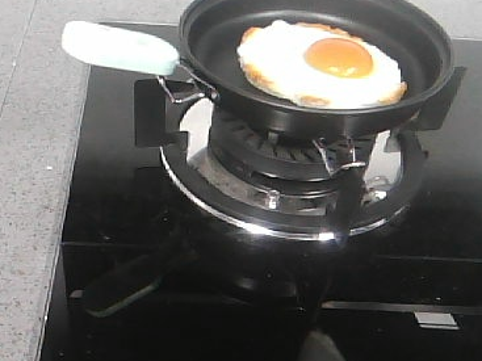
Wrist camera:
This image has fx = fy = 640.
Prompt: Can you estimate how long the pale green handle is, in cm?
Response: 6.2

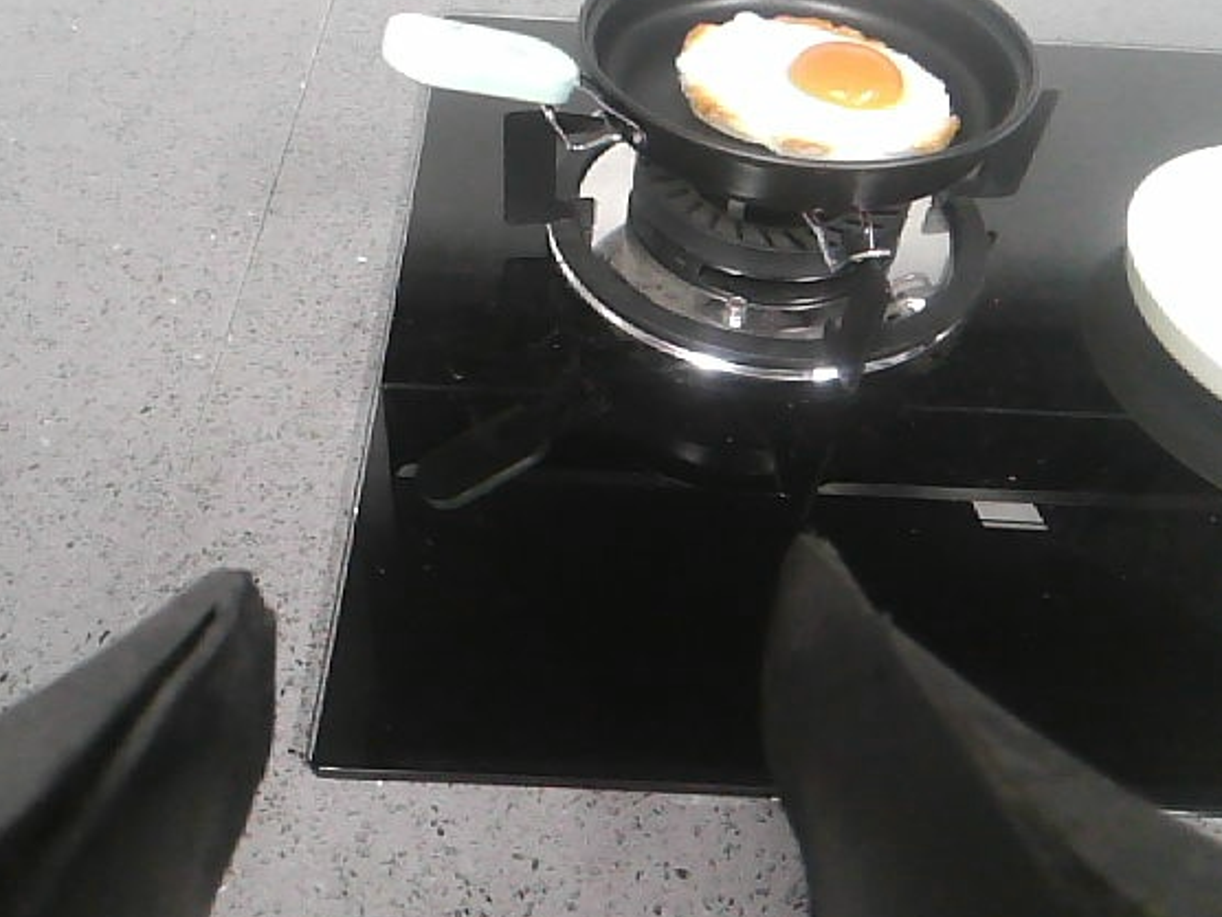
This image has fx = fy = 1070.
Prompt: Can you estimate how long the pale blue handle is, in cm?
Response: 6.3

